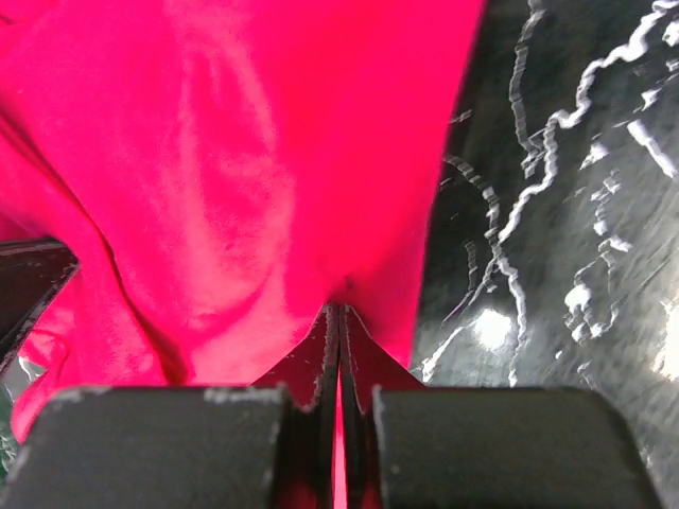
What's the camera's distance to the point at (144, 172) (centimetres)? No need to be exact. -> Depth: 15 cm.
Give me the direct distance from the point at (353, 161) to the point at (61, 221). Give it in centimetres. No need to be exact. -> Roughly 13 cm in a straight line.
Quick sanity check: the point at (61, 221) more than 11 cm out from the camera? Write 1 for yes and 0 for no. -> 1
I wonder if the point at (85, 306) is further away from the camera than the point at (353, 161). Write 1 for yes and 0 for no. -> 1
